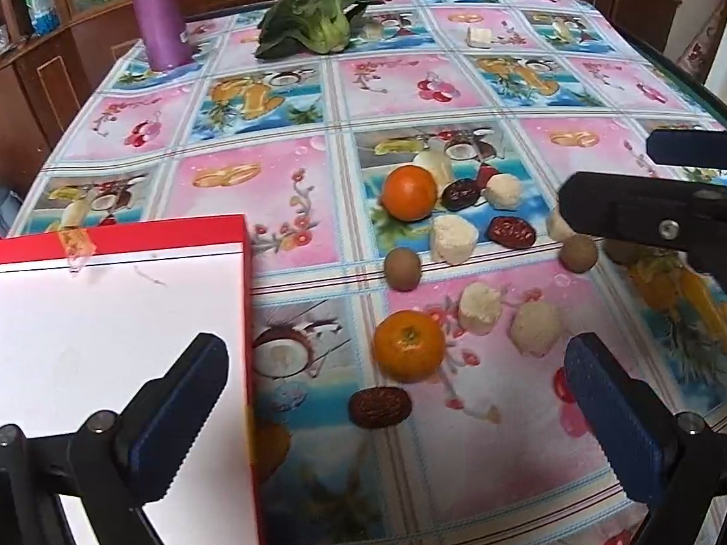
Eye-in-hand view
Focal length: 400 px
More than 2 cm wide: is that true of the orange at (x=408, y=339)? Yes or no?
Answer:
yes
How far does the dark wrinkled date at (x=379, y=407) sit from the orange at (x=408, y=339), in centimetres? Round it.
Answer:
3 cm
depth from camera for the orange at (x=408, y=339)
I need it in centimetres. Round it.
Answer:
16 cm
